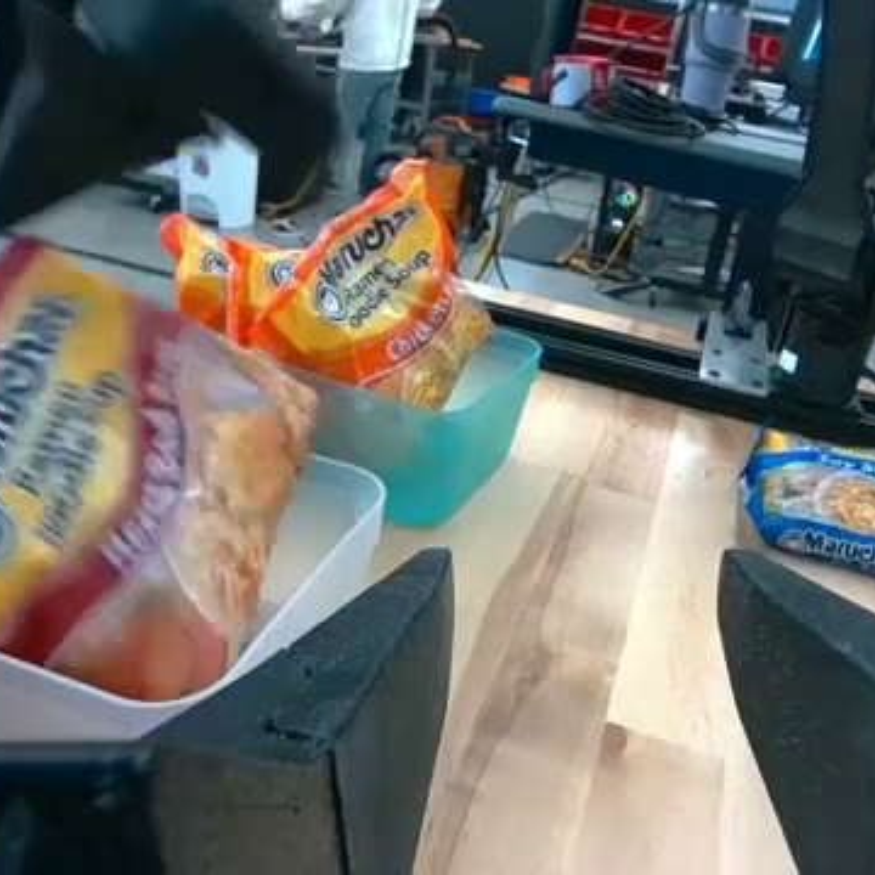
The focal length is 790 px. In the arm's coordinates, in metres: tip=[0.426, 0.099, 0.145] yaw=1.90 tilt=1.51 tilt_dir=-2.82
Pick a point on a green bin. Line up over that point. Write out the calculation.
Green bin: pixel (460, 426)
Spot straight below the gripper: below the image
Error right in the image ≈ -0.024 m
Error up in the image ≈ 0.236 m
Image right, in the arm's axes = (cos(yaw), sin(yaw)) = (cos(1.90), sin(1.90)) = (-0.323, 0.946)
Image up, in the arm's axes = (-sin(yaw), cos(yaw)) = (-0.946, -0.323)
Move = error right · image right + error up · image up = -0.024 · (-0.323, 0.946) + 0.236 · (-0.946, -0.323) = (-0.216, -0.099) m
New position = tip + move = (0.426, 0.099) + (-0.216, -0.099) = (0.210, 0.000) m
Length of the move = √((-0.216)² + (-0.099)²) = 0.238 m
Lined up before moving (within 0.02 m)? 0.238 ≥ 0.02, so no
